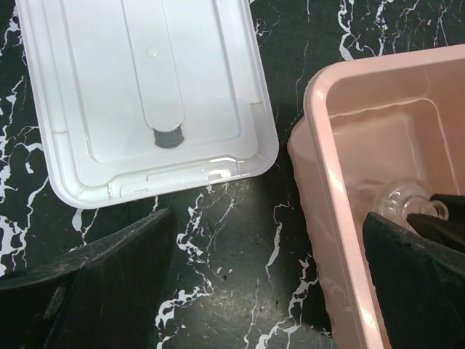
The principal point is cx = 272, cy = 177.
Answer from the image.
**Give the white lid's location relative to the fingertip point as (x, y, z) in centimetres; axes follow the camera with x right, y down, z forward.**
(-13.0, -13.3, 17.1)

